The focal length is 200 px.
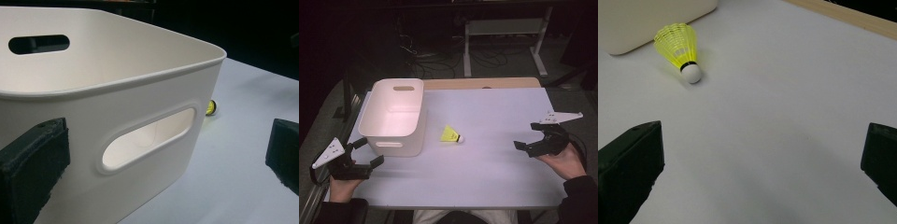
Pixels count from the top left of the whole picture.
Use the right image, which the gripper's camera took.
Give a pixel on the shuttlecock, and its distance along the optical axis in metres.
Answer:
(679, 49), 0.280 metres

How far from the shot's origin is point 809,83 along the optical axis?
0.274 m

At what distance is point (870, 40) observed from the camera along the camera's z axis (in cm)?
32.9

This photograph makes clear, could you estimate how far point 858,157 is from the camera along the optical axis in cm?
20.4

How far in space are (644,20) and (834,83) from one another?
1.019 feet

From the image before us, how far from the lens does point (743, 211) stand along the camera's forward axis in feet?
0.594

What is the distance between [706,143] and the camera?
227 millimetres

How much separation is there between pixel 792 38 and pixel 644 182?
1.108ft

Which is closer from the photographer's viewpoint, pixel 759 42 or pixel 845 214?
pixel 845 214

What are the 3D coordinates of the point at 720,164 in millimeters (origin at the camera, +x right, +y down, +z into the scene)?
(-29, 55, 210)

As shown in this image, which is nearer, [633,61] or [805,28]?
[633,61]

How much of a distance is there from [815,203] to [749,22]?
1.090 ft

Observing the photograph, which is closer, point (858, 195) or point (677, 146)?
point (858, 195)

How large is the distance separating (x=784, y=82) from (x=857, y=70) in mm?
104

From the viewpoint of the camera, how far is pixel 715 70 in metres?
0.305

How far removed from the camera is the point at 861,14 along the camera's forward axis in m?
0.422

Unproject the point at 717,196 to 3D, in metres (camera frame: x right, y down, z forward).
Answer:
(-0.029, 0.080, 0.191)

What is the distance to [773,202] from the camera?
0.184 metres
